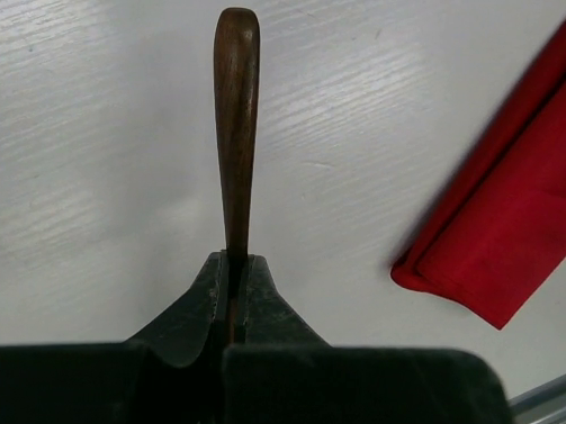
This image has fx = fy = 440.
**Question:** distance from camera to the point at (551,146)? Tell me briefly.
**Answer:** Maybe 0.205 metres.

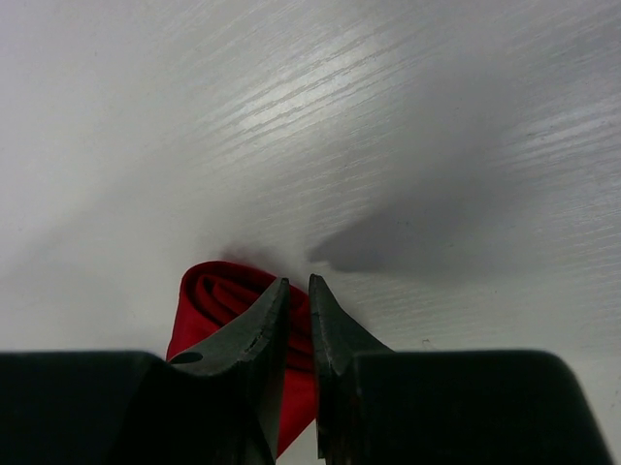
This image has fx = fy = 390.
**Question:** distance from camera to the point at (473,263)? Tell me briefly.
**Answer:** Maybe 0.131 metres.

